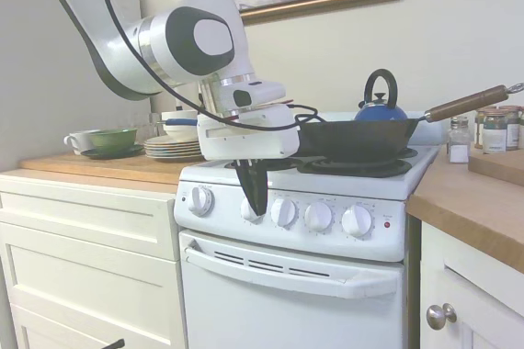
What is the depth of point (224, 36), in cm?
47.5
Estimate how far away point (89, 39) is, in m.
0.47
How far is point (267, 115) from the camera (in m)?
0.49
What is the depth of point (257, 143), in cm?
53.1
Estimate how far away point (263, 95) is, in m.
0.50
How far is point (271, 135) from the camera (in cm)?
50.6
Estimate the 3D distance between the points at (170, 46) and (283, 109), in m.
0.17
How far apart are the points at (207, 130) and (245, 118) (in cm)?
11.4
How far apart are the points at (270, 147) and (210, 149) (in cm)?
14.2
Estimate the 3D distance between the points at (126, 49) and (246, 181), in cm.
25.9
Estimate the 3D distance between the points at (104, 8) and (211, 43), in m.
0.15
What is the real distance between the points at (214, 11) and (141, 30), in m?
0.10
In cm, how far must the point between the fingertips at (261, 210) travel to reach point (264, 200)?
2.2
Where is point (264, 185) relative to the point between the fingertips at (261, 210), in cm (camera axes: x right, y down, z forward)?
0.6, -4.3, -1.6
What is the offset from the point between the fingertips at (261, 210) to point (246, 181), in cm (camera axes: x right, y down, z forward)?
-2.2, -5.0, -1.5
